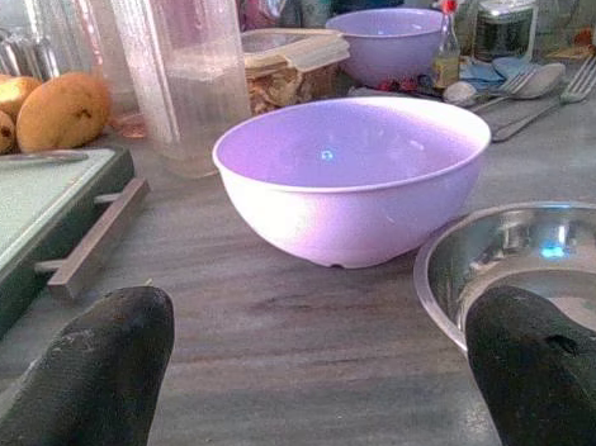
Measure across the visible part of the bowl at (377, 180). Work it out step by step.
Actual size ≈ 11.4 cm
Edges: (228, 195), (478, 170)
Size in the image = √((478 − 228)² + (195 − 170)²) = 251 px
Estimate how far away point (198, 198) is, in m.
0.370
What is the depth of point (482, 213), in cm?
24.0
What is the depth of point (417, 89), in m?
0.512
